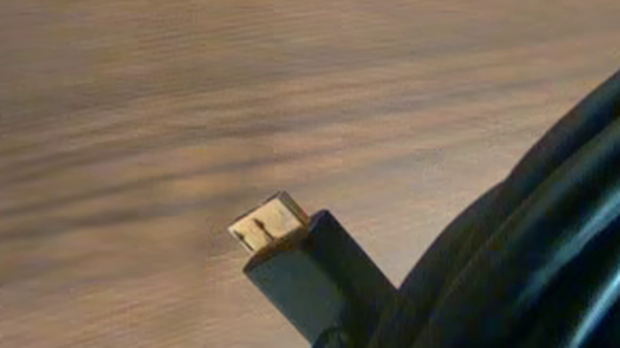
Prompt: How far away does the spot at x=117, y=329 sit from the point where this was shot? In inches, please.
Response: 8.8 in

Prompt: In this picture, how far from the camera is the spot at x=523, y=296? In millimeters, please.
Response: 66 mm

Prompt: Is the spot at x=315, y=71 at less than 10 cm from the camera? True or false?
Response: false

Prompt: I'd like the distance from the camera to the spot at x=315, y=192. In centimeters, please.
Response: 24.8 cm

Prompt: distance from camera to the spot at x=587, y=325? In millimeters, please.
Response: 64 mm

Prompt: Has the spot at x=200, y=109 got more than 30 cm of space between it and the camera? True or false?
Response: false

